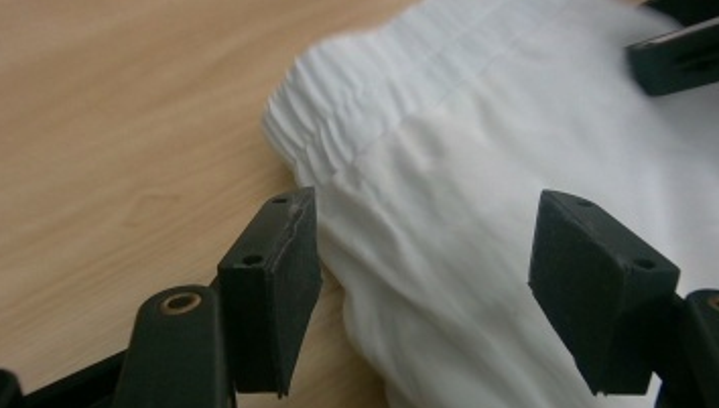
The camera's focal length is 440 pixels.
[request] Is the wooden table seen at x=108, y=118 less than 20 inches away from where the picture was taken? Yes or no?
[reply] Yes
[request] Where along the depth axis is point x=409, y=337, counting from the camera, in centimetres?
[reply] Point x=409, y=337 sits about 14.7 centimetres away.
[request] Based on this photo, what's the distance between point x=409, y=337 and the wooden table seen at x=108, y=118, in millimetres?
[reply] Around 173 millimetres.
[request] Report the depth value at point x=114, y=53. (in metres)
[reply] It's roughly 0.237 metres from the lens.
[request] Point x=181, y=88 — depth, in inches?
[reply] It's roughly 9.0 inches from the lens.
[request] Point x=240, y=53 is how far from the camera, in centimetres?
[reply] It's roughly 24.4 centimetres from the lens.
